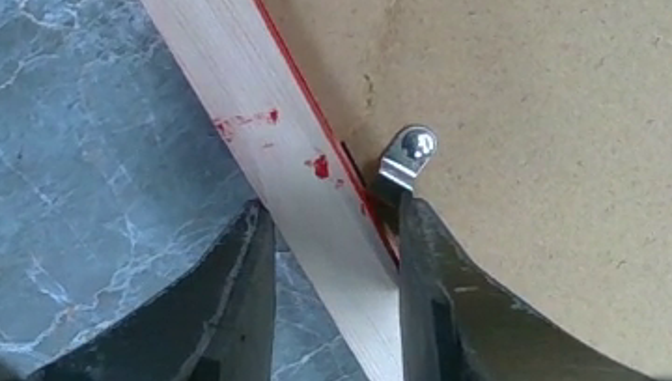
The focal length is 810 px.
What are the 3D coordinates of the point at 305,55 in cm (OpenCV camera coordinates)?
(-0.5, -2.3, 13.7)

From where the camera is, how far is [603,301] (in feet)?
0.555

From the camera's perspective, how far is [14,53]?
143mm

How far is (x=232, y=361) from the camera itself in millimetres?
85

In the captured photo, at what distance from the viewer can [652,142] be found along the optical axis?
0.150 m

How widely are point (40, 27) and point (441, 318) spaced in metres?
0.091

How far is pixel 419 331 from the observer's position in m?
0.108

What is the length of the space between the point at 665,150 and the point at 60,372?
11.7 cm

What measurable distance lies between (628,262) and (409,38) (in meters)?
0.068

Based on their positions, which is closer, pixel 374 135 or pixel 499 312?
pixel 499 312

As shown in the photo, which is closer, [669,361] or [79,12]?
[79,12]

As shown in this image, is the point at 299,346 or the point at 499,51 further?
the point at 299,346

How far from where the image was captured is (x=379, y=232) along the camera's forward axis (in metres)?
0.147

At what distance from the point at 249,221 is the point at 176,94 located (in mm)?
33

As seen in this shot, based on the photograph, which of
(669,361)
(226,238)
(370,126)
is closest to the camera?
(226,238)

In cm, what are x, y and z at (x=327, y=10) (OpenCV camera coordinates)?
(-0.1, -3.0, 13.3)

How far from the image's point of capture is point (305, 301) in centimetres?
17.3

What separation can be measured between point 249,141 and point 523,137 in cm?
5.1

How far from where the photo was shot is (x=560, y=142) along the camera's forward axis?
14.9 cm

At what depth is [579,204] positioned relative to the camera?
0.156 meters

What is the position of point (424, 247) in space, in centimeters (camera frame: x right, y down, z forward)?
(1.3, 0.8, 11.7)

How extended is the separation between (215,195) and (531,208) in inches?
2.41

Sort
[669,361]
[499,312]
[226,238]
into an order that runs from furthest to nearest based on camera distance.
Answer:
[669,361] → [226,238] → [499,312]
